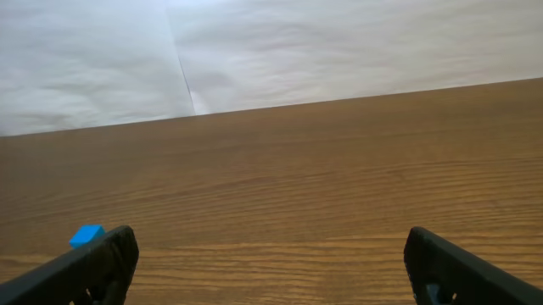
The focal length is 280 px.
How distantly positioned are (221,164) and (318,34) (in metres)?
0.323

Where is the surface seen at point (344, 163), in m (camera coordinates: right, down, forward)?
(0.114, 0.012, 0.426)

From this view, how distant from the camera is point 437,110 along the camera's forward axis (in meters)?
0.524

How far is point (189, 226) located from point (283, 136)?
24.4cm

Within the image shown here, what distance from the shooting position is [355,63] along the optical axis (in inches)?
22.77

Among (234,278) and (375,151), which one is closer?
(234,278)

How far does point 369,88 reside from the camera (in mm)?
607

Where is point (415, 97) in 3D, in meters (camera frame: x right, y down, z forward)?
(0.306, -0.122, 0.583)

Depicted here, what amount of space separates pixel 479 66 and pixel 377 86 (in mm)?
205

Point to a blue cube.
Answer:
(86,235)

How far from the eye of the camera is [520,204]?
12.29 inches

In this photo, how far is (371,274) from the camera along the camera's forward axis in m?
0.266

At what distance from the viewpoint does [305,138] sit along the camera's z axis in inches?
19.84

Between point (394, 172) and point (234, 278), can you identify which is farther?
point (394, 172)

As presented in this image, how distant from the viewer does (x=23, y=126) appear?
2.321ft

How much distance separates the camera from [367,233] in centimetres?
30.9

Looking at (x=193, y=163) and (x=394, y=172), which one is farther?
(x=193, y=163)

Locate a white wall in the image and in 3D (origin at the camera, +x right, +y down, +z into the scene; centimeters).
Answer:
(340, 51), at (14.3, -21.3, 56.6)

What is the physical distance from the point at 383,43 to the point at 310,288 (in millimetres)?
493
